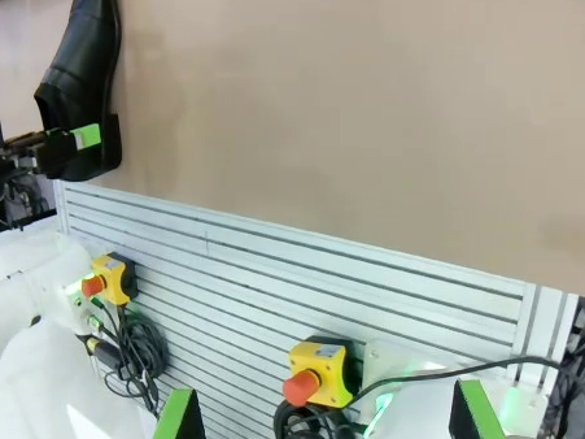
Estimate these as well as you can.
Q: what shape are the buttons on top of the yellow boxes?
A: round, like a knob
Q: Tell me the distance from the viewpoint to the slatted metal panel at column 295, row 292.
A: 25.8 in.
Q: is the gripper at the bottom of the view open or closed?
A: open, the fingers are wide apart
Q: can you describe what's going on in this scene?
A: a plain tan surface fills the upper part of the view, bordered by a pale slatted panel. below and to the left are two yellow boxes with red-orange buttons, bundles of black cable and some white equipment. a black arm-like thing with a green patch reaches in at the top left, and two dark tips with green pads poke up from the bottom edge.
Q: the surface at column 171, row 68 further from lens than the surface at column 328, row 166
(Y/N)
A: Y.
